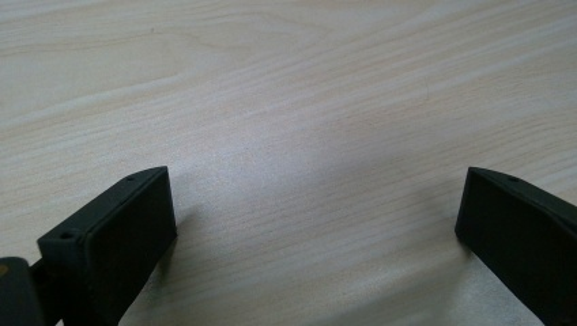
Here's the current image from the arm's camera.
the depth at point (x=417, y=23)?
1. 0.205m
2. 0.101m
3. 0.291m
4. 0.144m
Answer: 4
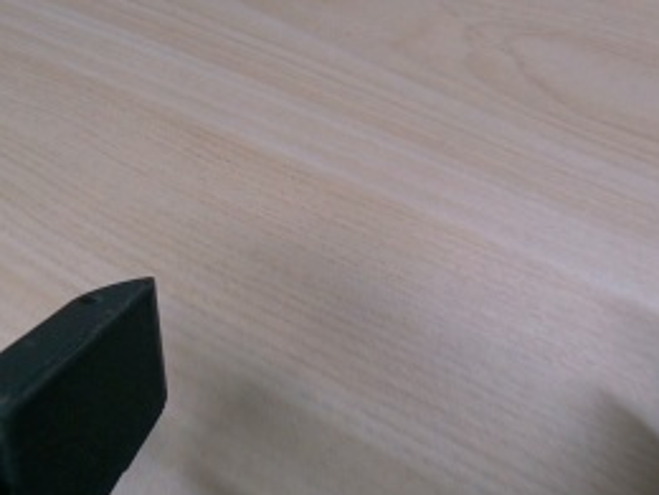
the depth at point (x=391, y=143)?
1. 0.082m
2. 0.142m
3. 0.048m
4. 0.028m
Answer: 2
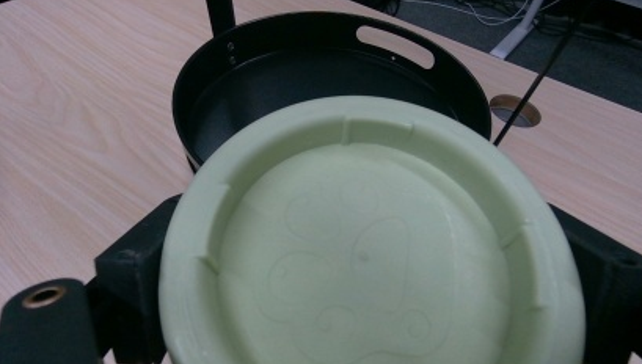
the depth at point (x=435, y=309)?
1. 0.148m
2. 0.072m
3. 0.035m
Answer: 2
